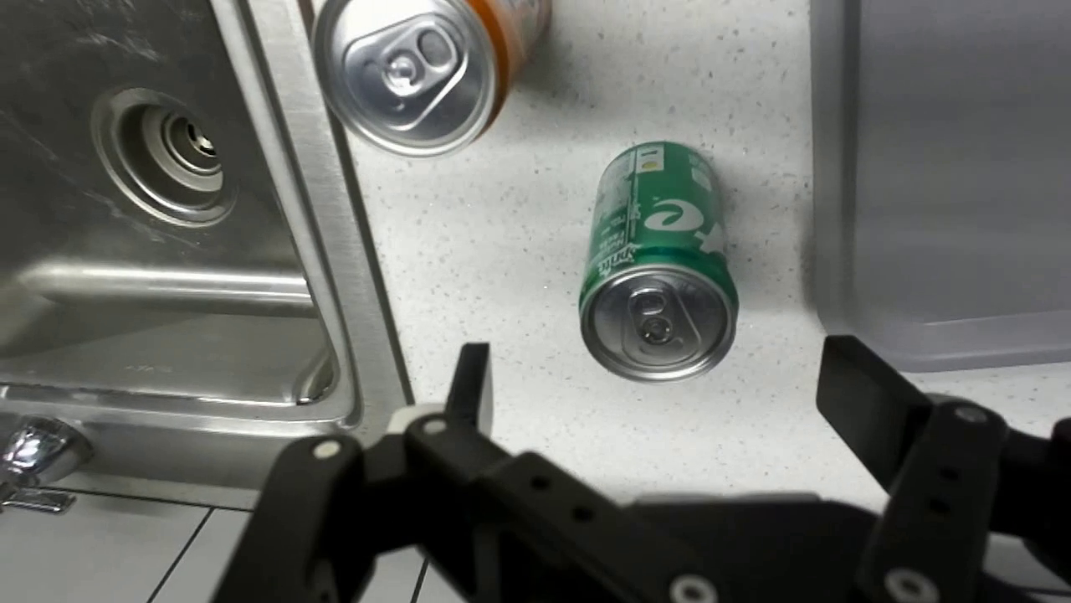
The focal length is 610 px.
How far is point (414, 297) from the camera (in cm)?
35.9
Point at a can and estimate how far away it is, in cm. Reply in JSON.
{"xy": [656, 250], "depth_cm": 20.6}
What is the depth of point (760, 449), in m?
0.39
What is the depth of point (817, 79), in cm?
23.9
